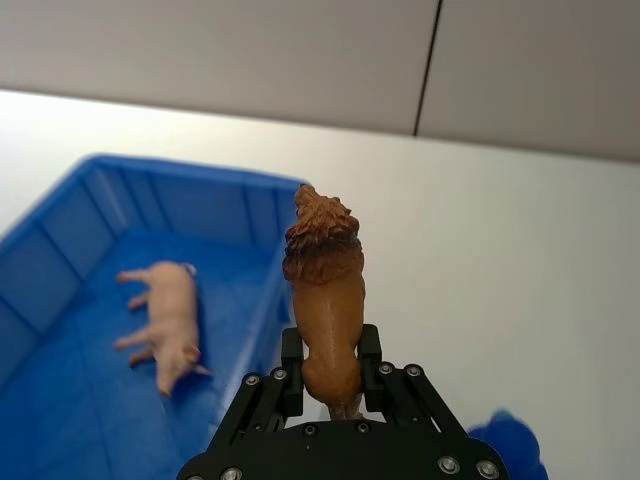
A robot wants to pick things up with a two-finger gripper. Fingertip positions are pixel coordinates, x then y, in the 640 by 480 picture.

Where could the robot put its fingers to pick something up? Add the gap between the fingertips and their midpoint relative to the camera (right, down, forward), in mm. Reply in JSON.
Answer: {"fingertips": [[105, 348], [217, 321]], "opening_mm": 71, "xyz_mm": [-102, 62, 258]}

